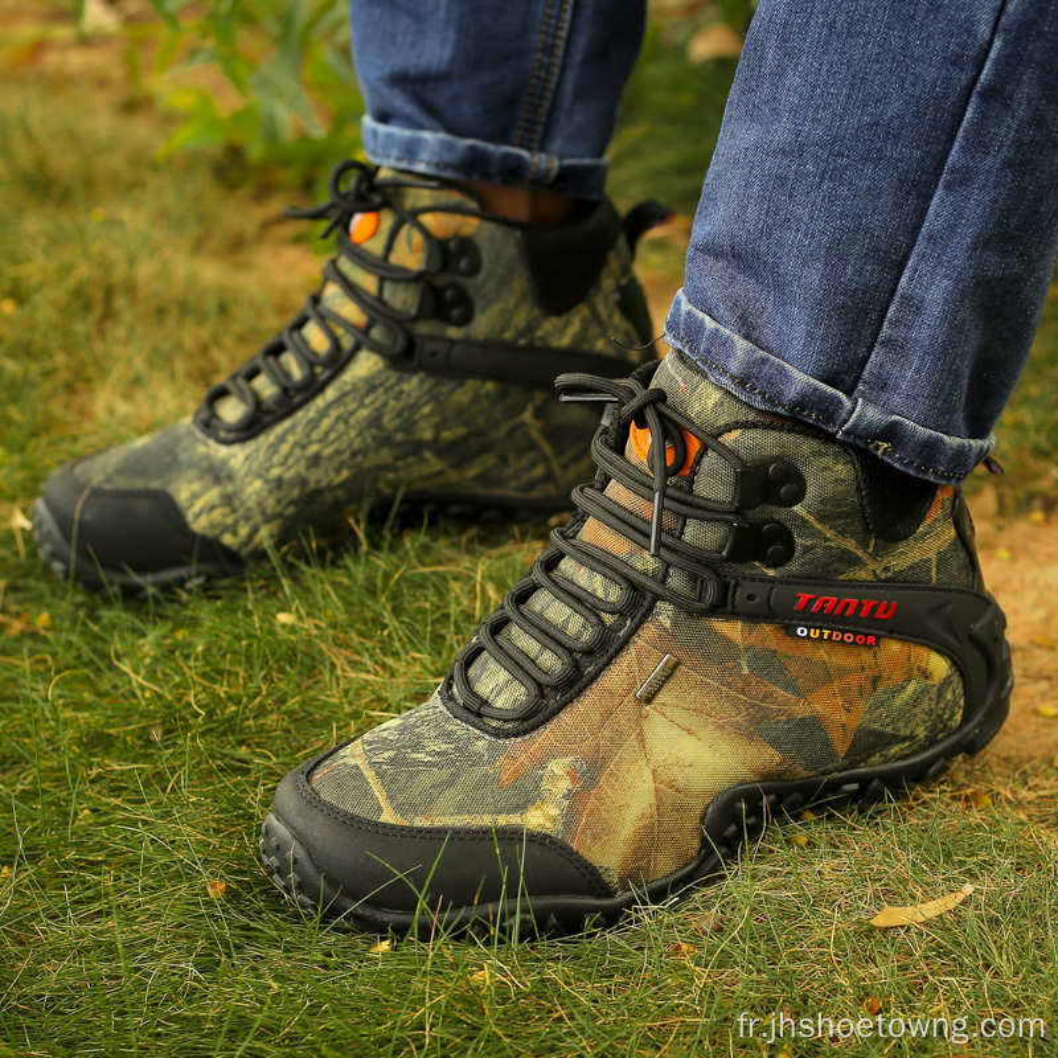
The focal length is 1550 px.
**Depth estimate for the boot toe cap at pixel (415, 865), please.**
22.7 inches

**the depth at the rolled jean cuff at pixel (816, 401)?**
22.1 inches

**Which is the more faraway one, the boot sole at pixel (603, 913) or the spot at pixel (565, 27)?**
the spot at pixel (565, 27)

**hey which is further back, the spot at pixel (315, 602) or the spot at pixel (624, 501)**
the spot at pixel (315, 602)

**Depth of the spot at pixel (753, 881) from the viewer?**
23.3 inches

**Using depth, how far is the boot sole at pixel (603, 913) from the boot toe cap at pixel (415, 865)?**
2.9 inches

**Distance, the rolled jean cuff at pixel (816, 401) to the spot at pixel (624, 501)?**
3.4 inches

